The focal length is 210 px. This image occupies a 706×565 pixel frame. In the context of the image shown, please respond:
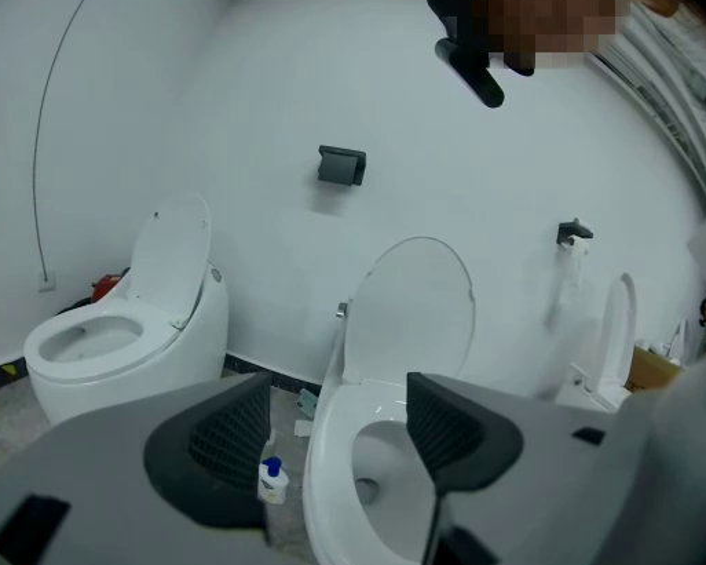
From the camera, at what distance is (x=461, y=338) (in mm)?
534

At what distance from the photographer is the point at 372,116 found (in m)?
0.723

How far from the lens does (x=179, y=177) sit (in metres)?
0.791

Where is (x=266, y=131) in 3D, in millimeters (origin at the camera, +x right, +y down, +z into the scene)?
(-377, -671, 748)

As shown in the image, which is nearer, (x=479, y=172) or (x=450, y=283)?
(x=450, y=283)

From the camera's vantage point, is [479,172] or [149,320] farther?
[479,172]

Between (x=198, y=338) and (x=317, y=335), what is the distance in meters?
0.492

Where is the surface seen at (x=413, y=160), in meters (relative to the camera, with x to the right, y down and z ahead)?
(0.249, -0.489, 0.751)

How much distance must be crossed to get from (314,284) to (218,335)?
418mm

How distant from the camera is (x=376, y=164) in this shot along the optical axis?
76.2cm

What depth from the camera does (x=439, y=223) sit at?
0.791 metres

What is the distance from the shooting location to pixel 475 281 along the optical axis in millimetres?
822

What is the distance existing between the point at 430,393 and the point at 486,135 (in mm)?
1086

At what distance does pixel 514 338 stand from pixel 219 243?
4.802 feet

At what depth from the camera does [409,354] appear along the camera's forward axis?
1.789 ft

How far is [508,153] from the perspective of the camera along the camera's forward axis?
0.717 meters

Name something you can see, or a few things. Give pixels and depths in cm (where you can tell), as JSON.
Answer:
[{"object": "small bottle", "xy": [271, 478]}, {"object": "lid", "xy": [409, 299], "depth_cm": 55.2}]

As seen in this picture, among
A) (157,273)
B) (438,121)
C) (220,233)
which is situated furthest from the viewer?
(220,233)
